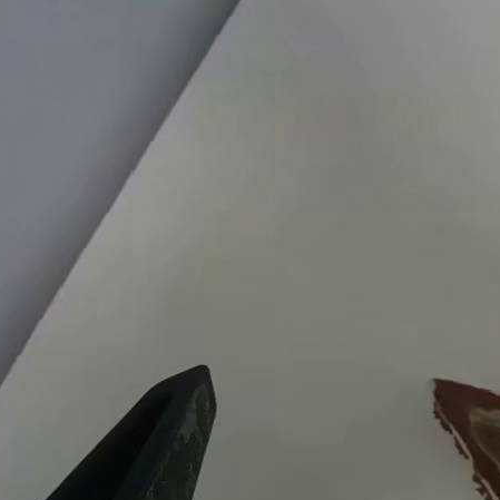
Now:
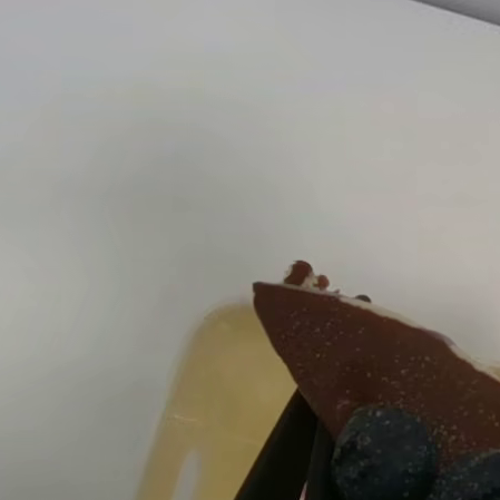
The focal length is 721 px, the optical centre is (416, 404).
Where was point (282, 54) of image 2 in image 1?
out of view
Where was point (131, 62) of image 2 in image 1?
out of view
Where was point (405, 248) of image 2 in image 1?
out of view
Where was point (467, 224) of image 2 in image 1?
out of view
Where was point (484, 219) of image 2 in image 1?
out of view
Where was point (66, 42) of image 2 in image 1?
out of view
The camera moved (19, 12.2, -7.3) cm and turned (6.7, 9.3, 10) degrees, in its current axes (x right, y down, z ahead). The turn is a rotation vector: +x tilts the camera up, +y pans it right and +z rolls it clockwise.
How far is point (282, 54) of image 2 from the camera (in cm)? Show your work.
Match in image 1: out of view, so can't triangulate
Estimated depth ≈ 30.6 cm
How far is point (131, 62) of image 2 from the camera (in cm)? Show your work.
Match in image 1: out of view, so can't triangulate
Estimated depth ≈ 30.2 cm
